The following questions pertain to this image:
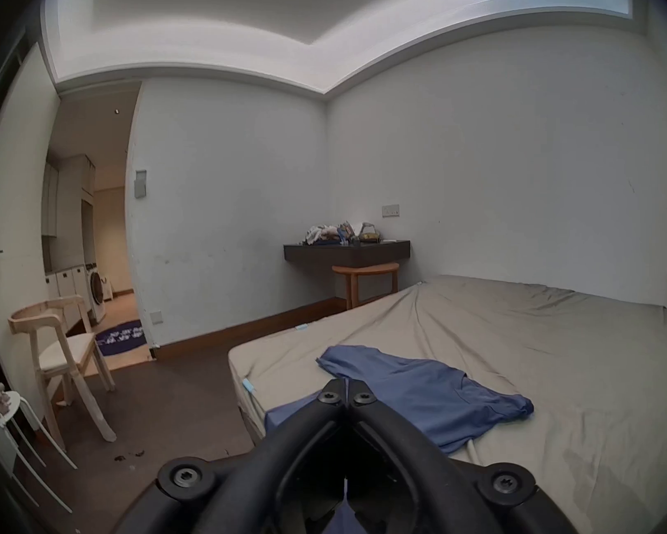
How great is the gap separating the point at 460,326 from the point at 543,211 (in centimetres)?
99.5

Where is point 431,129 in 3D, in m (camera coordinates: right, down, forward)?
(0.720, -1.053, 1.477)

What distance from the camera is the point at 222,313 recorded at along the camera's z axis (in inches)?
72.45

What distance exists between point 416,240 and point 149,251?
2063mm

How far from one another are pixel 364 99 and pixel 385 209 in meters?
1.150

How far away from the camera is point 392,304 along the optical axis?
1.053 meters

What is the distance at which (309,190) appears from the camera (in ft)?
7.554

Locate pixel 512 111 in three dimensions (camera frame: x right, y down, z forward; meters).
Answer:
(1.124, -1.026, 0.992)

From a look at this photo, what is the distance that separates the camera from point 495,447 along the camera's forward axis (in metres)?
0.253

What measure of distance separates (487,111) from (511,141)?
0.283 meters

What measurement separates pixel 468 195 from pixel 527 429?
4.849ft

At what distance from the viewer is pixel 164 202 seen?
1.473 m

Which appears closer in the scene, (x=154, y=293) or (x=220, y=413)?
(x=220, y=413)

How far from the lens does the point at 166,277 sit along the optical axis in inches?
60.28

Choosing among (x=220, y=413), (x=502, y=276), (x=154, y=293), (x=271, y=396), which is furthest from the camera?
(x=154, y=293)

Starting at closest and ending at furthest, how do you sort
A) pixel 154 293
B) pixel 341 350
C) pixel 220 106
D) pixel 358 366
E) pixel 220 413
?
1. pixel 358 366
2. pixel 341 350
3. pixel 220 413
4. pixel 154 293
5. pixel 220 106

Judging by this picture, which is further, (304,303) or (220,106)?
(304,303)

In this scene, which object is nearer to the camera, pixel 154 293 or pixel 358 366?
pixel 358 366

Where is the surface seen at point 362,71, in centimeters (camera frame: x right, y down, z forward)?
(23.0, -183.9, 169.9)

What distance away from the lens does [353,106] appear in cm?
201.3

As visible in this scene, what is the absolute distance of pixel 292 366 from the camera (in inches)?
23.89

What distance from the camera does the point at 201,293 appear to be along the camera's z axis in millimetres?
1720

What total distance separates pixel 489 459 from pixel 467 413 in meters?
0.099
